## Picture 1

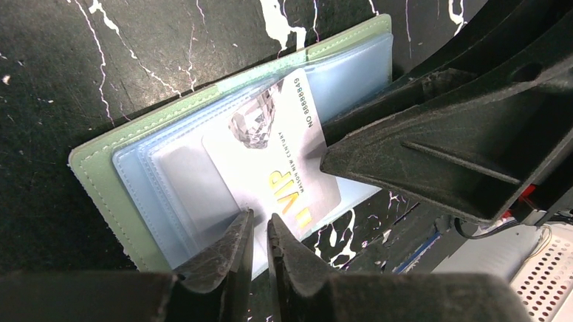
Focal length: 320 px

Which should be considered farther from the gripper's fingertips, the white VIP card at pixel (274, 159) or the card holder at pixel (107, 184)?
card holder

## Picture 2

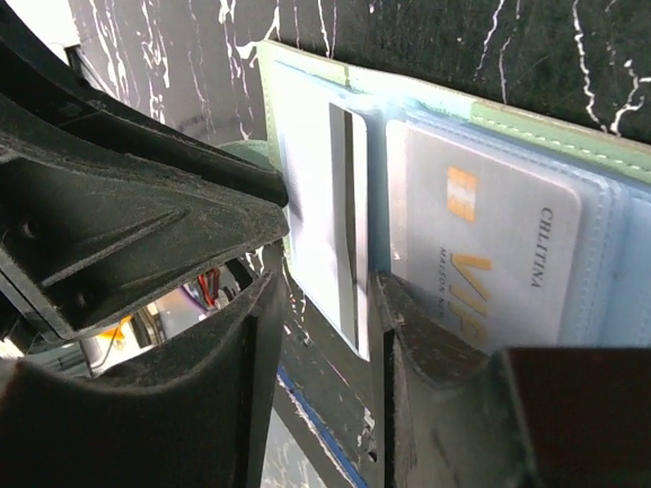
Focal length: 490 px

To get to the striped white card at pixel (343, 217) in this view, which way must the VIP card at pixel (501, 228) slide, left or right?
left

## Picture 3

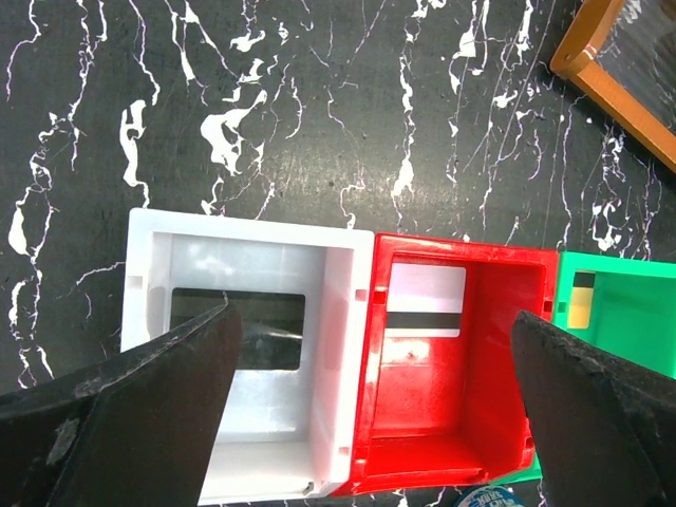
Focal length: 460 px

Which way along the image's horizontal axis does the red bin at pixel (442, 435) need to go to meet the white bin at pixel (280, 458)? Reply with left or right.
left

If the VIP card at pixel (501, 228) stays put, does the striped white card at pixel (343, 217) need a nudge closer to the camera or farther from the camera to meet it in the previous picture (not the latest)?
closer

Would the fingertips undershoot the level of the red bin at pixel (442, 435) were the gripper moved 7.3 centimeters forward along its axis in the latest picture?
No.

